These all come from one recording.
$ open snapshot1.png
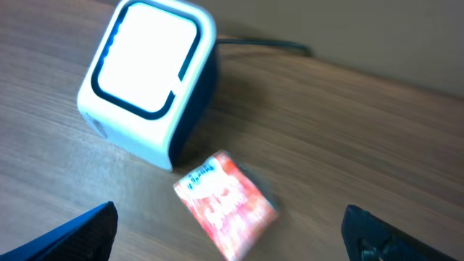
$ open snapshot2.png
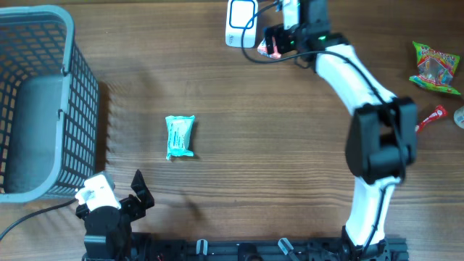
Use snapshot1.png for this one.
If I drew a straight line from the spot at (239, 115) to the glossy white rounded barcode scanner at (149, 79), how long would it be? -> 0.099 meters
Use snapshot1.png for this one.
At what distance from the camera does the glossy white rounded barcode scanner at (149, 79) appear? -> 0.173 meters
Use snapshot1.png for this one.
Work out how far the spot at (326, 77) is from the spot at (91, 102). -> 0.227 meters
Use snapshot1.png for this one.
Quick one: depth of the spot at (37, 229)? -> 0.204 meters
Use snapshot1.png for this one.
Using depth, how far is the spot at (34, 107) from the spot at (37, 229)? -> 0.127 meters
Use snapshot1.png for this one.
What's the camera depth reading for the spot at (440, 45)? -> 0.200 meters
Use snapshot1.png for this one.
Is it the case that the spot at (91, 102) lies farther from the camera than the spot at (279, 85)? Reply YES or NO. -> NO
